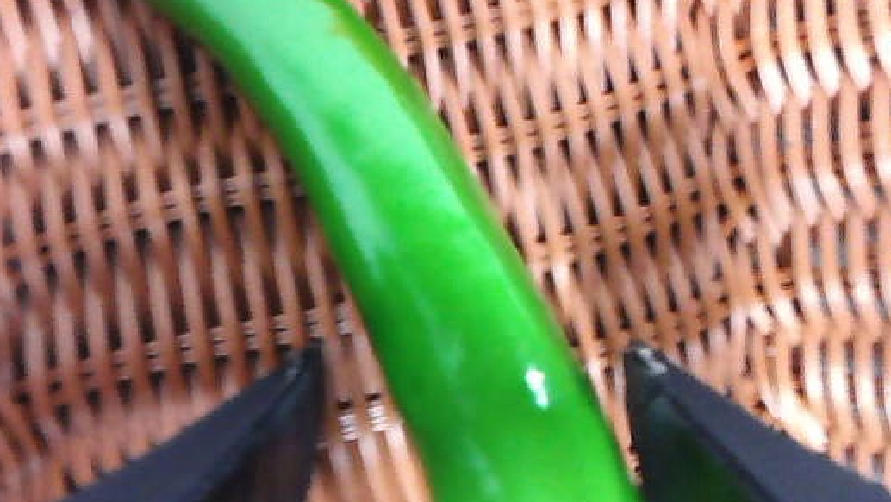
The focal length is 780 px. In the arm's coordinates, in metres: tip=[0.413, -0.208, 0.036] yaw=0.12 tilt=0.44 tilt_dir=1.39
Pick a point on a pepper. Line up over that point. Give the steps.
Pepper: at (409, 247)
Going straight down, the gripper lands at: (474, 369)
Offset right in the picture ≈ -0.013 m
Offset up in the picture ≈ 0.021 m
Picture right, in the arm's axes = (cos(yaw), sin(yaw)) = (cos(0.12), sin(0.12)) = (0.993, 0.120)
Picture up, in the arm's axes = (-sin(yaw), cos(yaw)) = (-0.120, 0.993)
Move = offset right × picture right + offset up × picture up = -0.013 × (0.993, 0.120) + 0.021 × (-0.120, 0.993) = (-0.015, 0.019) m
Target = tip + move = (0.413, -0.208) + (-0.015, 0.019) = (0.398, -0.189) m
Distance to move = √((-0.015)² + 0.019²) = 0.024 m
Already lined up (within 0.02 m)? 0.024 ≥ 0.02, so no
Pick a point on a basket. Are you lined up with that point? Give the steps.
Basket: at (809, 142)
Going straight down, the gripper lands at: (474, 369)
Offset right in the picture ≈ 0.057 m
Offset up in the picture ≈ 0.037 m
Picture right, in the arm's axes = (cos(yaw), sin(yaw)) = (cos(0.12), sin(0.12)) = (0.993, 0.120)
Picture up, in the arm's axes = (-sin(yaw), cos(yaw)) = (-0.120, 0.993)
Move = offset right × picture right + offset up × picture up = 0.057 × (0.993, 0.120) + 0.037 × (-0.120, 0.993) = (0.052, 0.044) m
Target = tip + move = (0.413, -0.208) + (0.052, 0.044) = (0.465, -0.164) m
Distance to move = √(0.052² + 0.044²) = 0.068 m
Lined up (within 0.02 m)? 0.068 ≥ 0.02, so no
